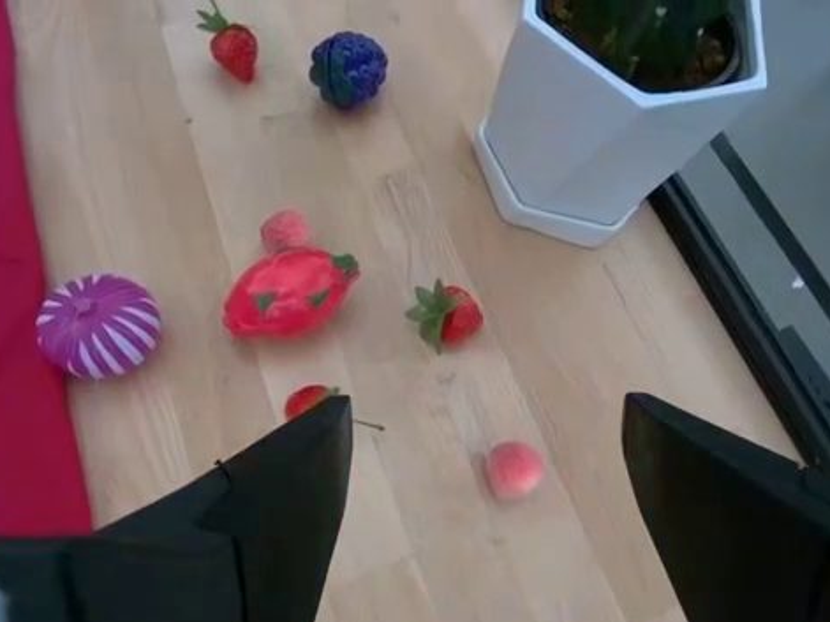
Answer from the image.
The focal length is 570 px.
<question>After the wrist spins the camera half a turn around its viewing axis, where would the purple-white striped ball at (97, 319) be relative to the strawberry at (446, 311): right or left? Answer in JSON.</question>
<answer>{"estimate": "right"}</answer>
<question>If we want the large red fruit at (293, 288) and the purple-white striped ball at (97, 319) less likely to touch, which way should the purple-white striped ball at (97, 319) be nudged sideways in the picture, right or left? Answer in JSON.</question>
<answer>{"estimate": "left"}</answer>
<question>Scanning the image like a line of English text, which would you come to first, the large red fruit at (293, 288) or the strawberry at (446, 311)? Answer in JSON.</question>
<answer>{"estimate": "the large red fruit"}</answer>
